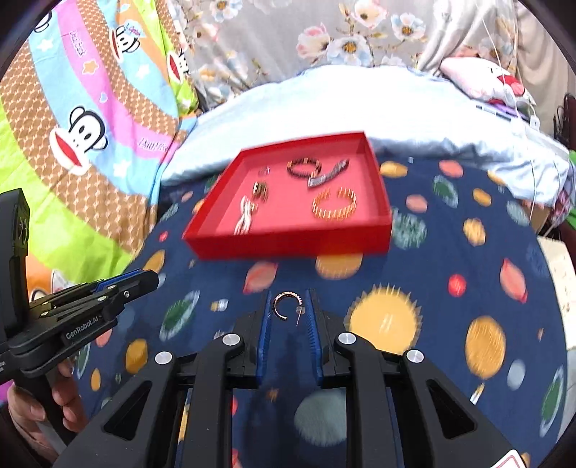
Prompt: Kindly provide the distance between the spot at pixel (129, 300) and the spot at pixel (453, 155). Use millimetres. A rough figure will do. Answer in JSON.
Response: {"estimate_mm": 522}

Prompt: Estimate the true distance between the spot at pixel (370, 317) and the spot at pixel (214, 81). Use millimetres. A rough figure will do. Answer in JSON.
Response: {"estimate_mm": 1307}

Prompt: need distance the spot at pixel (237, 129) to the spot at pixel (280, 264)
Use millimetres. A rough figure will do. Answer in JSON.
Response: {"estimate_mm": 471}

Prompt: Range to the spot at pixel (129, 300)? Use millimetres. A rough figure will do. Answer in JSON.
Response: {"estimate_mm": 135}

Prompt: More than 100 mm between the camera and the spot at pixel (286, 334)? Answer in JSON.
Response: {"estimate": true}

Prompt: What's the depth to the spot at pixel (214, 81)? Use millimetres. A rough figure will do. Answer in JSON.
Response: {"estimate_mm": 941}

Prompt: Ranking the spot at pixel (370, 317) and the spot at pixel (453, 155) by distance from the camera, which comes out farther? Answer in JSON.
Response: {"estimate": "spot at pixel (453, 155)"}

